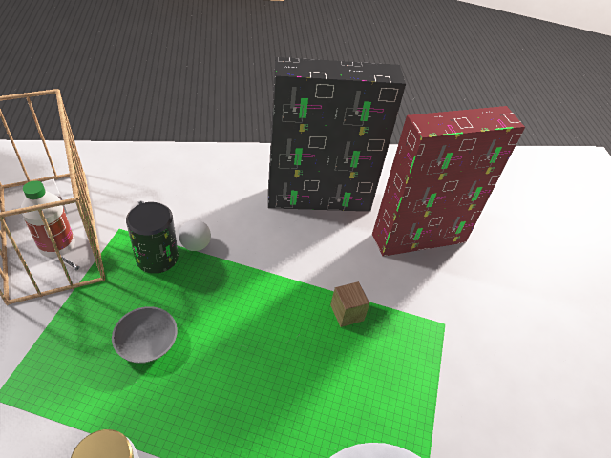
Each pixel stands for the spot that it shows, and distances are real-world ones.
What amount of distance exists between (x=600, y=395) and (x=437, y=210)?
39.3 centimetres

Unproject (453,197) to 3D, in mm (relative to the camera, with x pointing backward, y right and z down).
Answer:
(-888, 258, -54)

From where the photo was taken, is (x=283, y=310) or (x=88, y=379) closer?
(x=88, y=379)

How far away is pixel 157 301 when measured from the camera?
853mm

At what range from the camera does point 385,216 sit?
0.93 m

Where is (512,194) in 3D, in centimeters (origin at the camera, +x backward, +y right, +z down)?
(-111.9, 45.3, -7.6)

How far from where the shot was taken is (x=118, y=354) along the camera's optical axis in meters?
0.76

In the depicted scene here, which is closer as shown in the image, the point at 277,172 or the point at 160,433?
the point at 160,433

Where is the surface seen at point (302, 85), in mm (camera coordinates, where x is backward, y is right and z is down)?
(-812, -5, -229)

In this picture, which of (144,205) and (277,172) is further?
(277,172)

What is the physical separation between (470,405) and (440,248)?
0.31 m

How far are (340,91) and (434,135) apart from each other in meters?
0.17

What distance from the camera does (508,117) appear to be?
2.663 ft

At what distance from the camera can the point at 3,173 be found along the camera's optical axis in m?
1.02

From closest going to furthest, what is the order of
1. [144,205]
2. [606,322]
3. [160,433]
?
[160,433] → [144,205] → [606,322]

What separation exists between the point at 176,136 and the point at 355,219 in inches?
57.87

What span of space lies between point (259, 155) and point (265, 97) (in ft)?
4.89

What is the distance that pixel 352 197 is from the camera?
1.01 m

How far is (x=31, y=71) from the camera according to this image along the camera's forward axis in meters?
2.49

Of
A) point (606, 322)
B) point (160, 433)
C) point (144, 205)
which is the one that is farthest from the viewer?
point (606, 322)

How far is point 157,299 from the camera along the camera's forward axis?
856 mm

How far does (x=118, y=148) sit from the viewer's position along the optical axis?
1.10 m

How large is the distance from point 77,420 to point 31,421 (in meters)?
0.06
